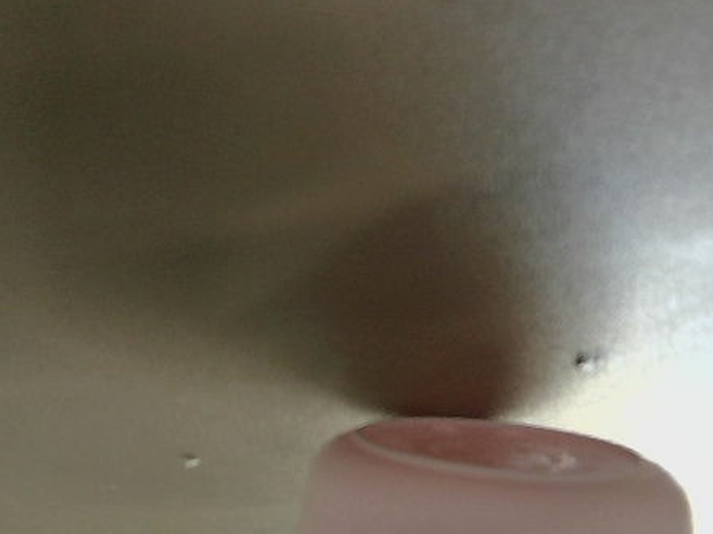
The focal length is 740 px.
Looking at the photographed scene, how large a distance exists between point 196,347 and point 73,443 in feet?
0.17

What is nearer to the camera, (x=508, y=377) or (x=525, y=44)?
(x=525, y=44)

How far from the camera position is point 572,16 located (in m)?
0.06

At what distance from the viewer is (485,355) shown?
0.12 m

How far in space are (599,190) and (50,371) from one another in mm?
90

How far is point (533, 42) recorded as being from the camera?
0.07 meters

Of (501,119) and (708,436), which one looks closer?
(501,119)

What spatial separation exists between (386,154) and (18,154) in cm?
3.8

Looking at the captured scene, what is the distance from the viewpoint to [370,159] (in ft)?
0.26

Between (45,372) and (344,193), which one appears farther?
(45,372)

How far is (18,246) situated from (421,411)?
7.5 cm

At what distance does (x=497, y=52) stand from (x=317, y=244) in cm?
3.5

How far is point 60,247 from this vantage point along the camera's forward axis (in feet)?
0.30

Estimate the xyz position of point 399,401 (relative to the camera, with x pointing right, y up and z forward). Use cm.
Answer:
(0.8, -2.4, 13.2)

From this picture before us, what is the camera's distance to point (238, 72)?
0.07m

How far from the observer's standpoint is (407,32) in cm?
6.4

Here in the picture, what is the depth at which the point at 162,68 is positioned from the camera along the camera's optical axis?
67 millimetres

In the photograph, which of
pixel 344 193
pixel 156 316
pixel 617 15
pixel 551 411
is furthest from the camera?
pixel 551 411

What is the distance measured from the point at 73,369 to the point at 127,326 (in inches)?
0.76

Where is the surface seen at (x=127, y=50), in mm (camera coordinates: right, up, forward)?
(-20, 19, 66)

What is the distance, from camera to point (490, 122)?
0.07 m

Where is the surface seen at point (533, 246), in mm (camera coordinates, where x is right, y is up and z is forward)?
(22, 3, 91)

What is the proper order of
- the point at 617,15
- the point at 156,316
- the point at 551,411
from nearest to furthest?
the point at 617,15 → the point at 156,316 → the point at 551,411
